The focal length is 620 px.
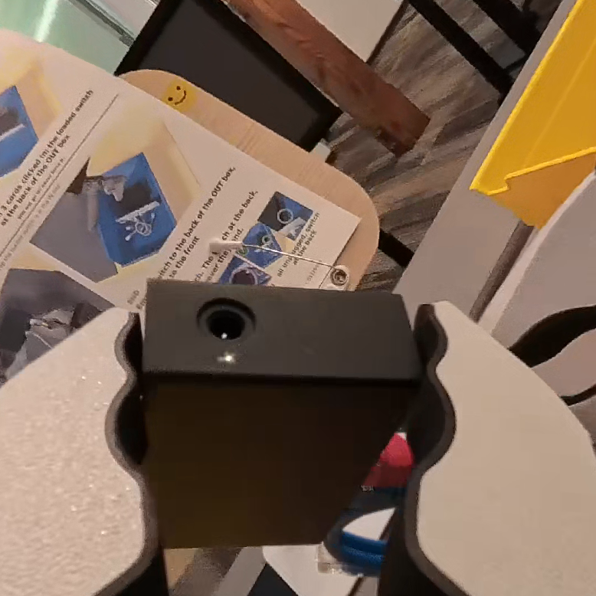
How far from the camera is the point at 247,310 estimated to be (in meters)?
0.118

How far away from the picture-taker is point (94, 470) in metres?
0.081

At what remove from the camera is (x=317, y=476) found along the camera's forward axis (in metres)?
0.137

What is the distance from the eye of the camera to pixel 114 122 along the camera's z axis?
45.8 centimetres

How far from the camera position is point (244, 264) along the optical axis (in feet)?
1.443
